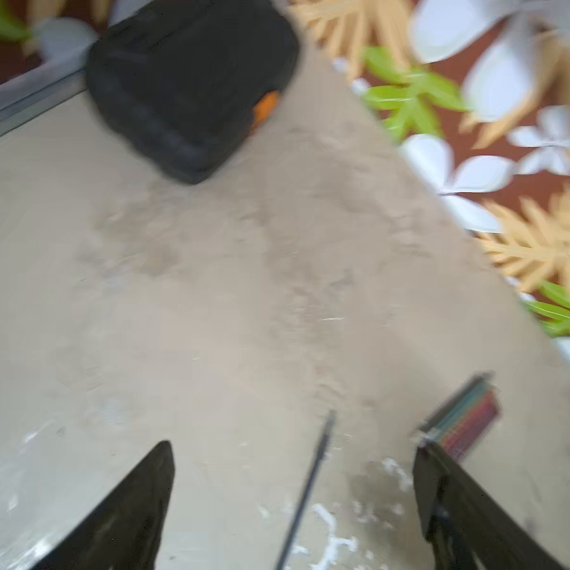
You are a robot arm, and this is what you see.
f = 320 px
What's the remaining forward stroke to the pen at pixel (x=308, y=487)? 15.7 cm
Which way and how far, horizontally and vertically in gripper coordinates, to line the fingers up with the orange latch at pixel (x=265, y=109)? left 3.6 cm and up 8.8 cm
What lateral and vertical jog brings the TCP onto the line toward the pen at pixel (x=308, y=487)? right 1.2 cm and down 26.1 cm
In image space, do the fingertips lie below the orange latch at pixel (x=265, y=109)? yes
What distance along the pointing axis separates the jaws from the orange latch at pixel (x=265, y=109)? 35.8 cm
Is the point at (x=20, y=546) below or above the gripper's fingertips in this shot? below
